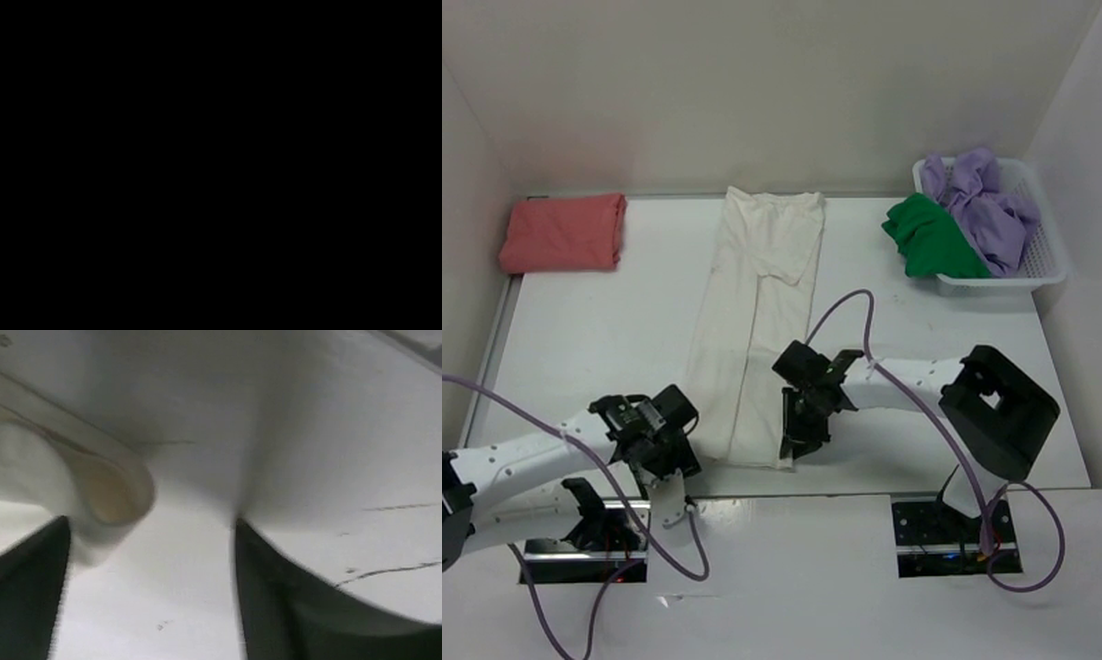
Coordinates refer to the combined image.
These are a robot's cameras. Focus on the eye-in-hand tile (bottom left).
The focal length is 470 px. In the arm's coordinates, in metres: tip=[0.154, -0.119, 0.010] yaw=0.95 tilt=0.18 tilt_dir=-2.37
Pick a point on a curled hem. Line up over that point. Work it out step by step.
Curled hem: pixel (15, 459)
Going straight down, the gripper lands at: (152, 511)
Error right in the picture ≈ -0.035 m
Error up in the picture ≈ 0.029 m
Picture right, in the arm's axes = (cos(yaw), sin(yaw)) = (cos(0.95), sin(0.95)) = (0.582, 0.813)
Picture up, in the arm's axes = (-sin(yaw), cos(yaw)) = (-0.813, 0.582)
Move = error right × picture right + error up × picture up = -0.035 × (0.582, 0.813) + 0.029 × (-0.813, 0.582) = (-0.044, -0.012) m
Target = tip + move = (0.154, -0.119) + (-0.044, -0.012) = (0.110, -0.131) m
Length of the move = √((-0.044)² + (-0.012)²) = 0.046 m
Lined up before moving (within 0.02 m)? 0.046 ≥ 0.02, so no
